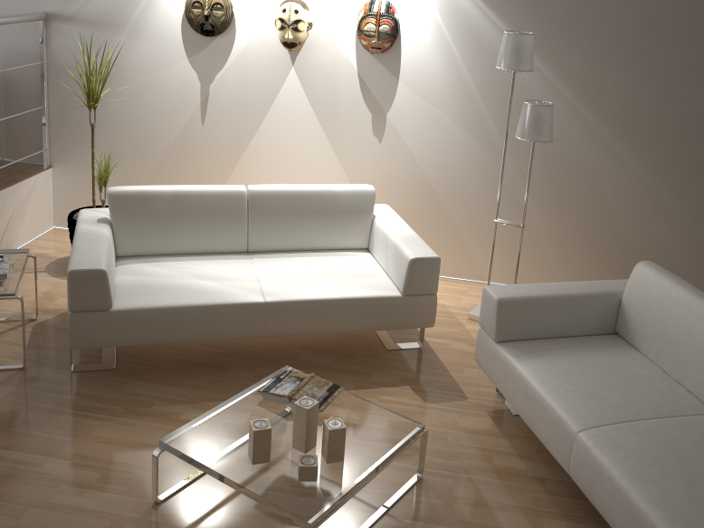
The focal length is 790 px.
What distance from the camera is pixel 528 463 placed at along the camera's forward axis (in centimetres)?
343

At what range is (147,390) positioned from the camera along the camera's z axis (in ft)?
12.3

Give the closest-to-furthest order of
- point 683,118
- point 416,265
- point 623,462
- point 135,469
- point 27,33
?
point 623,462, point 135,469, point 416,265, point 683,118, point 27,33

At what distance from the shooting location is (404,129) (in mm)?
4948

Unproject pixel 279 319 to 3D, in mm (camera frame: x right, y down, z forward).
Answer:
(-350, 260, 3870)

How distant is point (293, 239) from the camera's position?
439cm

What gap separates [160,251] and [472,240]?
6.61ft

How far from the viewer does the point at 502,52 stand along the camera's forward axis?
162 inches

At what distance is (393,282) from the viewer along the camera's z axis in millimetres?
4150

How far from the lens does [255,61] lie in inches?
195

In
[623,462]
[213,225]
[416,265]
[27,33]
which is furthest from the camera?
[27,33]

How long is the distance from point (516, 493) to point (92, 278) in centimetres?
200

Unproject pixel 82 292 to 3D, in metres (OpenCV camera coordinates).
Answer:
(-1.19, 0.12, 3.57)

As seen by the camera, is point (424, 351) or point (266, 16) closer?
point (424, 351)

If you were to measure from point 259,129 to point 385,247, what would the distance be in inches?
54.9

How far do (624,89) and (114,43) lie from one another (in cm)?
325

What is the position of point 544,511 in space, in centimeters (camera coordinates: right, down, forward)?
(74, 94, 316)

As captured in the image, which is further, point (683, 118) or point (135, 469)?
point (683, 118)

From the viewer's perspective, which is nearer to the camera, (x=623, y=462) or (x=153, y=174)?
(x=623, y=462)

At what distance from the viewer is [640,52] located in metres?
4.54

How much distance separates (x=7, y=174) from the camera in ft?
17.1

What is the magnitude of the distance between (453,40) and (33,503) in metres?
3.30

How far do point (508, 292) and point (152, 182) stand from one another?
2.80 m
